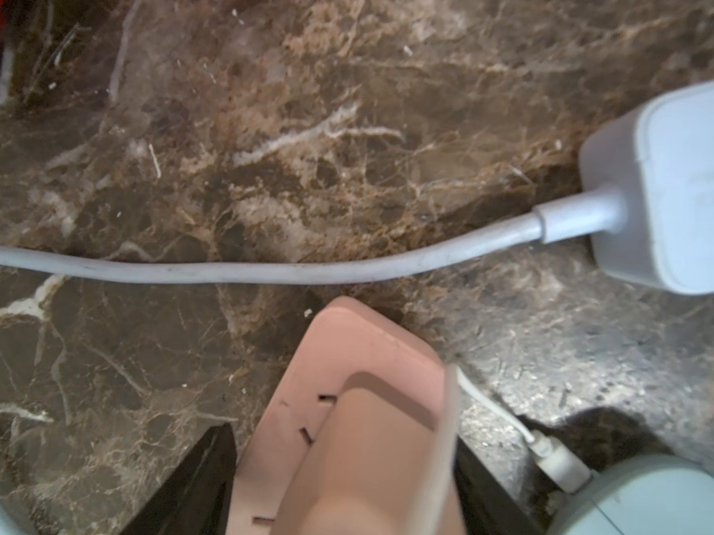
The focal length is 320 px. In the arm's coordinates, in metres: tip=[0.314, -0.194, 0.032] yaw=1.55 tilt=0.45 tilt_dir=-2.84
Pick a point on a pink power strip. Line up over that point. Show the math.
Pink power strip: pixel (351, 364)
Going straight down, the gripper lands at: (328, 444)
Offset right in the image: about 0.006 m
Offset up in the image: about 0.025 m
Image right, in the arm's axes = (cos(yaw), sin(yaw)) = (cos(1.55), sin(1.55)) = (0.021, 1.000)
Image up, in the arm's axes = (-sin(yaw), cos(yaw)) = (-1.000, 0.021)
Move = offset right * image right + offset up * image up = 0.006 * (0.021, 1.000) + 0.025 * (-1.000, 0.021) = (-0.025, 0.007) m
Goal = tip + move = (0.314, -0.194) + (-0.025, 0.007) = (0.289, -0.187) m
Length of the move = sqrt((-0.025)^2 + 0.007^2) = 0.026 m
Lined up to begin with (within 0.02 m)? 0.026 >= 0.02, so no
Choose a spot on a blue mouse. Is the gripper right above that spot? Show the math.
Blue mouse: pixel (667, 505)
Going straight down, the gripper lands at: (328, 444)
Offset right in the image: about 0.089 m
Offset up in the image: about -0.008 m
Image right, in the arm's axes = (cos(yaw), sin(yaw)) = (cos(1.55), sin(1.55)) = (0.021, 1.000)
Image up, in the arm's axes = (-sin(yaw), cos(yaw)) = (-1.000, 0.021)
Move = offset right * image right + offset up * image up = 0.089 * (0.021, 1.000) + (-0.008) * (-1.000, 0.021) = (0.010, 0.089) m
Goal = tip + move = (0.314, -0.194) + (0.010, 0.089) = (0.324, -0.105) m
Length of the move = sqrt(0.010^2 + 0.089^2) = 0.090 m
Lined up (within 0.02 m)? 0.090 >= 0.02, so no
